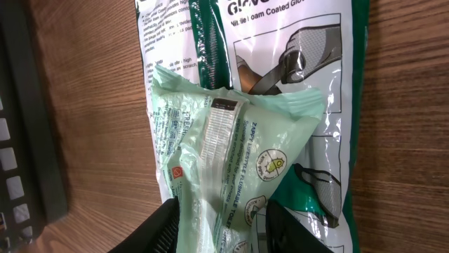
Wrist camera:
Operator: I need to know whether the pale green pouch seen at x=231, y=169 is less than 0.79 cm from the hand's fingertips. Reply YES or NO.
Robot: NO
